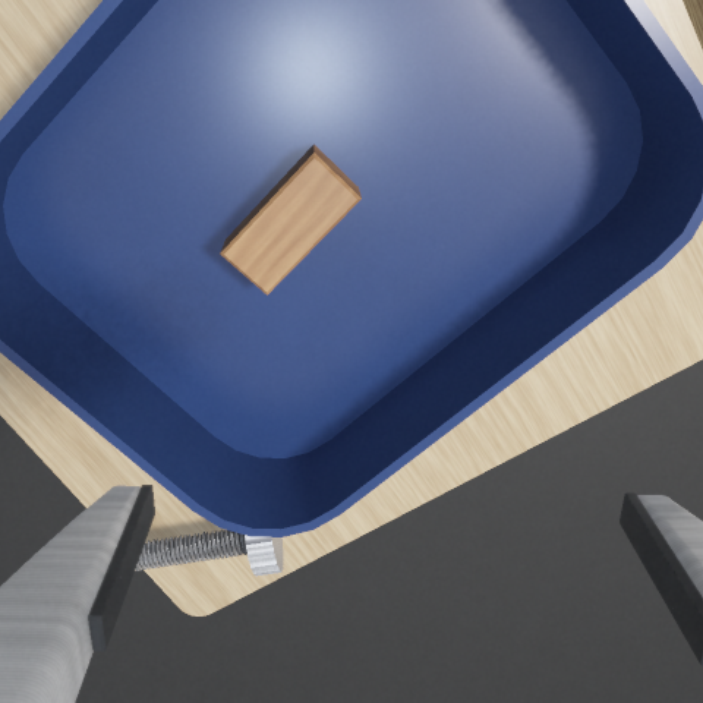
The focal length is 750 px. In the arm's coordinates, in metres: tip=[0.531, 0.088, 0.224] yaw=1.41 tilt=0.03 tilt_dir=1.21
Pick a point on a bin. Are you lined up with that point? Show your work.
Bin: at (400, 305)
Spot straight below the gripper: (339, 211)
Error right in the picture ≈ 0.032 m
Error up in the picture ≈ -0.054 m
Picture right, in the arm's axes = (cos(yaw), sin(yaw)) = (cos(1.41), sin(1.41)) = (0.160, 0.987)
Picture up, in the arm's axes = (-sin(yaw), cos(yaw)) = (-0.987, 0.160)
Move = error right × picture right + error up × picture up = 0.032 × (0.160, 0.987) + (-0.054) × (-0.987, 0.160) = (0.058, 0.023) m
Target = tip + move = (0.531, 0.088) + (0.058, 0.023) = (0.589, 0.111) m
Distance to move = √(0.058² + 0.023²) = 0.062 m
Lined up (within 0.02 m)? 0.062 ≥ 0.02, so no
